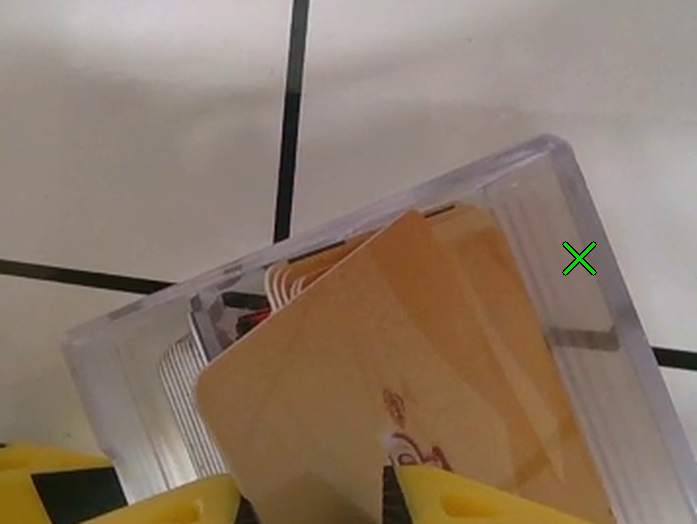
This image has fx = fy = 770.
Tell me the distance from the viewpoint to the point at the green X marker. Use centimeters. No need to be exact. About 17 centimeters
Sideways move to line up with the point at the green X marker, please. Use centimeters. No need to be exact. 6 centimeters right
